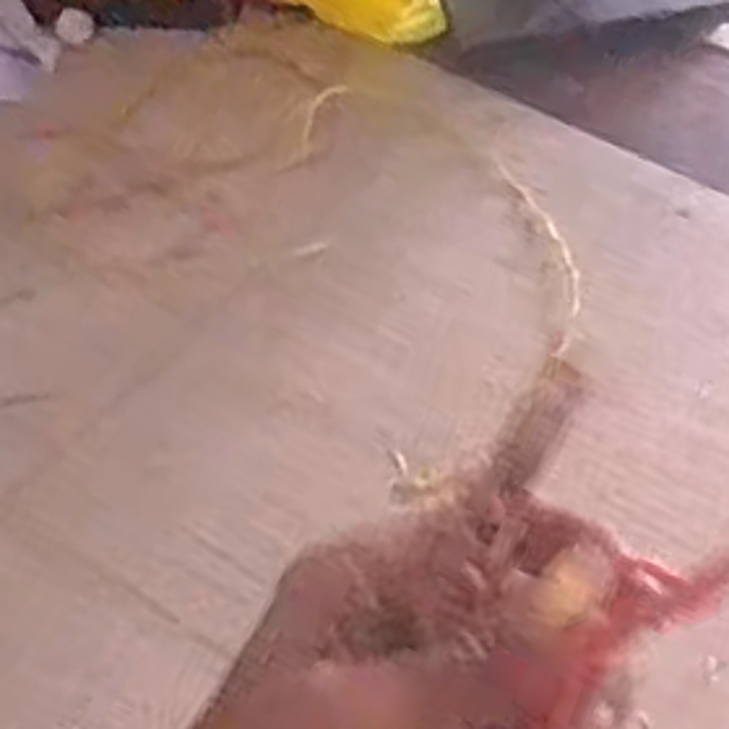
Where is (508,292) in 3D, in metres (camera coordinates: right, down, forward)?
(0.130, -0.064, 1.301)

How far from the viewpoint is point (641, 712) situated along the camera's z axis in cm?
99.9

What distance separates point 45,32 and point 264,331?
422mm

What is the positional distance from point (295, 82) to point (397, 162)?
0.16 meters

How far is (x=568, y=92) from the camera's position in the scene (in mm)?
1539

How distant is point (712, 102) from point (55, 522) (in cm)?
77.1

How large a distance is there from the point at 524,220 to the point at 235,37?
420 mm

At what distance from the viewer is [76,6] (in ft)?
4.91

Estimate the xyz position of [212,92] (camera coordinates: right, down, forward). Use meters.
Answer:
(-0.161, -0.288, 1.544)

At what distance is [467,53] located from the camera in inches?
60.88

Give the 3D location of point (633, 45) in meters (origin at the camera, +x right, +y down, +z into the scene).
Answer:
(0.285, -0.338, 1.511)

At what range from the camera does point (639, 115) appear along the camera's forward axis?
1.51 metres

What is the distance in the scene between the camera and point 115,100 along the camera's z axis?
1527 millimetres

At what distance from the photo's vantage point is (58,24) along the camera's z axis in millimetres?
1504

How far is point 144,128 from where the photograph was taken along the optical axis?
1.53 m

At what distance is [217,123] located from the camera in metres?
1.54
